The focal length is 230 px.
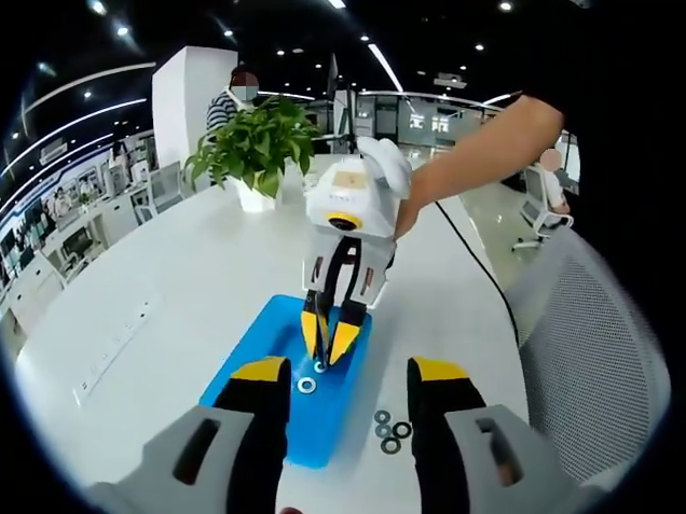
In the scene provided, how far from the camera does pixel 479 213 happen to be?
102.51 inches

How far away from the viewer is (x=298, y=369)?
23.3 centimetres

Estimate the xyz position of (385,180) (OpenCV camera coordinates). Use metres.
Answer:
(0.032, -0.058, 0.164)

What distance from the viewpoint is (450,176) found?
233 mm

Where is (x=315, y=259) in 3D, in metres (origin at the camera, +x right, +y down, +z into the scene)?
(-0.027, 0.002, 0.223)

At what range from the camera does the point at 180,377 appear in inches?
8.07

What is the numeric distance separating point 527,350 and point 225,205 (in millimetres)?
927

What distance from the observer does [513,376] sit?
0.628ft

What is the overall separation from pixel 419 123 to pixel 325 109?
7.963ft

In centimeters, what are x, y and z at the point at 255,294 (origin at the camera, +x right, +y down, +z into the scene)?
(-14.1, 6.0, 34.4)

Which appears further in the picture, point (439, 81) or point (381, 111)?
point (381, 111)

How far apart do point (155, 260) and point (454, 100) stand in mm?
6454

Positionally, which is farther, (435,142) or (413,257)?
(435,142)

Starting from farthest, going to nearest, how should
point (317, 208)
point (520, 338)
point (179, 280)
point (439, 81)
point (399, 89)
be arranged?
point (399, 89) → point (439, 81) → point (179, 280) → point (520, 338) → point (317, 208)

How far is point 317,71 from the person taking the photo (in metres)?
3.906

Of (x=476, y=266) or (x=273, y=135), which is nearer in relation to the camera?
(x=476, y=266)

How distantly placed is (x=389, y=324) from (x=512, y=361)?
18.0 cm

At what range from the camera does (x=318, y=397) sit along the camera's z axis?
203mm

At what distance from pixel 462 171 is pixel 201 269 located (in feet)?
1.578

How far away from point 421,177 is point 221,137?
54.4 cm

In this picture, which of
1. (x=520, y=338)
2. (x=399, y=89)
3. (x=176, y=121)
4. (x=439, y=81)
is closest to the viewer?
(x=520, y=338)

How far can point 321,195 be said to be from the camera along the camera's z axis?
0.533 ft

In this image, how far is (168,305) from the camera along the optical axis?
1.026ft
